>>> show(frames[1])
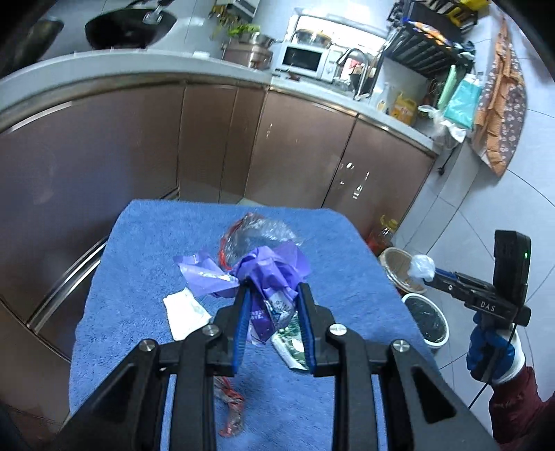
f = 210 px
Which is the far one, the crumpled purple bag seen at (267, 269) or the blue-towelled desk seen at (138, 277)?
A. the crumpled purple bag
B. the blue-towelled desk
B.
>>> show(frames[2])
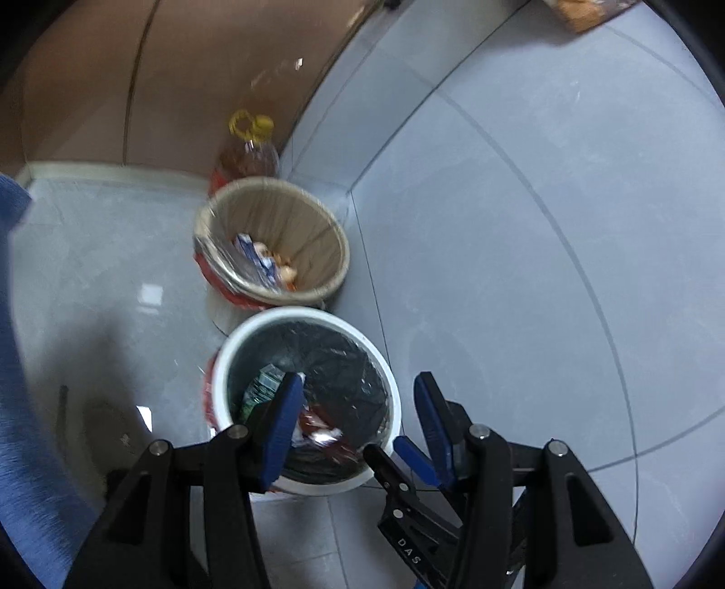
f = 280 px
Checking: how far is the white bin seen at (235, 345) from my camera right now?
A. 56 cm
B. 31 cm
B.
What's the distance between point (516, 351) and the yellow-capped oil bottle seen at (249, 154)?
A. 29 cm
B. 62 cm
B.
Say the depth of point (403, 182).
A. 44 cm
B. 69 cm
A.
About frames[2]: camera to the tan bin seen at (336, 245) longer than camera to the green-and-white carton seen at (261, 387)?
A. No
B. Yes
B.
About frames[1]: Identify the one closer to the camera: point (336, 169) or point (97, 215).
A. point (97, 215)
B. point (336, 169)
A.
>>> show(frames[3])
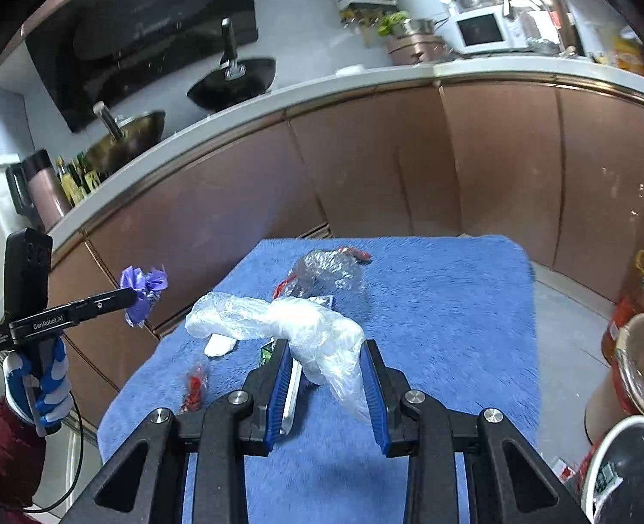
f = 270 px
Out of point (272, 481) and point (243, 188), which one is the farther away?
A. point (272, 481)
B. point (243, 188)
B.
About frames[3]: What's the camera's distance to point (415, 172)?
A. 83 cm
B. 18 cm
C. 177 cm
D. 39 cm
A.
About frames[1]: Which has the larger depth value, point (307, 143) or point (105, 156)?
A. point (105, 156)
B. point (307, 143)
B.
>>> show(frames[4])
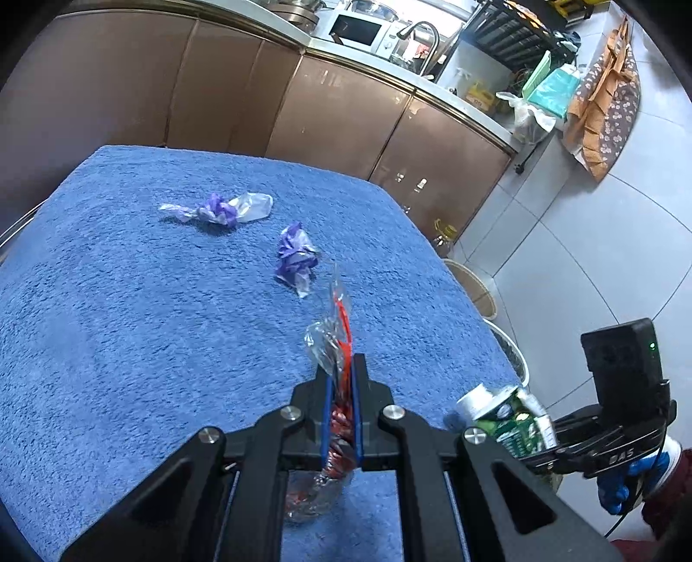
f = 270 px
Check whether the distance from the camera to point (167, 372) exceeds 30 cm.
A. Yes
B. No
B.
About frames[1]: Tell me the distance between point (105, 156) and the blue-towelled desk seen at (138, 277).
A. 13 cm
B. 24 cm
B.
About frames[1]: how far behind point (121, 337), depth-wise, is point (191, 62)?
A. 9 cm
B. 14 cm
B.
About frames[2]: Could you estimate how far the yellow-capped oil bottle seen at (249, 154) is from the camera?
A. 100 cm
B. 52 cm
B.
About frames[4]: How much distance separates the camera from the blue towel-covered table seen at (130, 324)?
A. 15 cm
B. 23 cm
A.
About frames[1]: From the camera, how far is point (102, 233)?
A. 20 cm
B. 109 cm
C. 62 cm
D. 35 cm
D.
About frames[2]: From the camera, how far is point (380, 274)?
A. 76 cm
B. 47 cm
B.
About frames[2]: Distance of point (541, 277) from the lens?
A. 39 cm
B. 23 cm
B.
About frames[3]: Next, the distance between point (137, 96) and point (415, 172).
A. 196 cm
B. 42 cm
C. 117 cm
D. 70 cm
C.
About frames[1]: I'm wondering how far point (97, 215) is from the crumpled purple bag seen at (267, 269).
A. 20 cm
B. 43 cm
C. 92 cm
B.
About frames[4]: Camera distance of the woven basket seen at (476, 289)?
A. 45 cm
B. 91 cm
B.
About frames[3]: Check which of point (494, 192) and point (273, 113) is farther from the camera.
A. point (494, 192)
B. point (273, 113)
A.
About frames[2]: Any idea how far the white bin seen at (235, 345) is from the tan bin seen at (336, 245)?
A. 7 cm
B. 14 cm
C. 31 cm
C.
